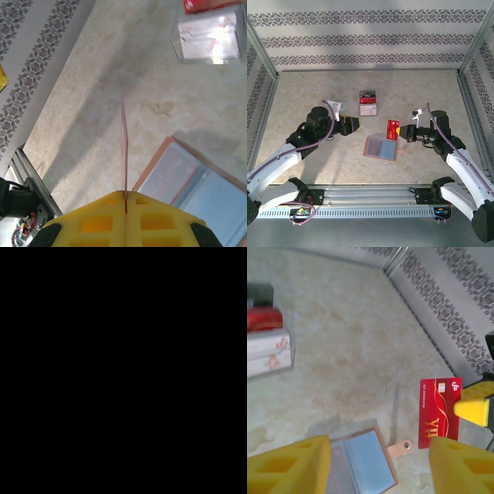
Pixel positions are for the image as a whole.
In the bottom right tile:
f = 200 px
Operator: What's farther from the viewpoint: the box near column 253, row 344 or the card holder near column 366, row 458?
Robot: The card holder
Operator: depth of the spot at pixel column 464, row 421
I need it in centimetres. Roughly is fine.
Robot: ~57 cm
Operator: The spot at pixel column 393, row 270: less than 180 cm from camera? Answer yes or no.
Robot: Yes
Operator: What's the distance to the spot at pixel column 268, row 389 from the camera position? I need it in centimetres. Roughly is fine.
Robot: ~32 cm
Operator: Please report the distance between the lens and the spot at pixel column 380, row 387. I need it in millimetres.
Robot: ~453 mm
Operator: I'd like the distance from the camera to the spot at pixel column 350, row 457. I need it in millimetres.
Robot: ~323 mm
